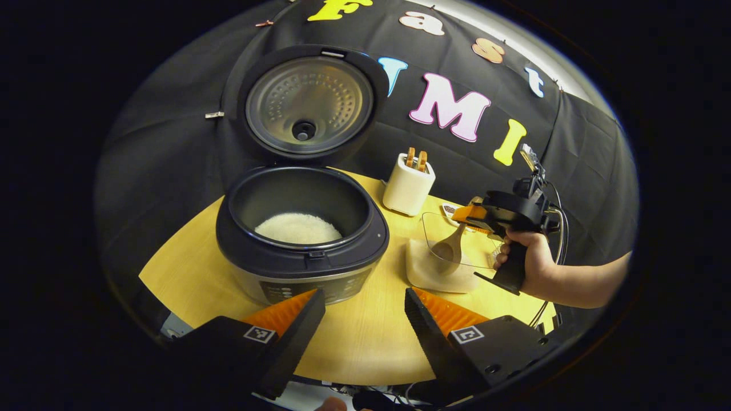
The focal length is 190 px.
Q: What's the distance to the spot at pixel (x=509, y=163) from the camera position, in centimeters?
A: 73.1
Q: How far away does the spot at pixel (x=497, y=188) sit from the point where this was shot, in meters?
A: 0.814
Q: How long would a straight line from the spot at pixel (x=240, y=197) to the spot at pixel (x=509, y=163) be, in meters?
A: 1.116
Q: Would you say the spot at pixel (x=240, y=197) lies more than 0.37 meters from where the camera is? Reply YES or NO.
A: NO
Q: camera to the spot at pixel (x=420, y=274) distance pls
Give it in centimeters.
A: 32.2
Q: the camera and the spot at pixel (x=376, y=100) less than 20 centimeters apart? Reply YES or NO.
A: NO
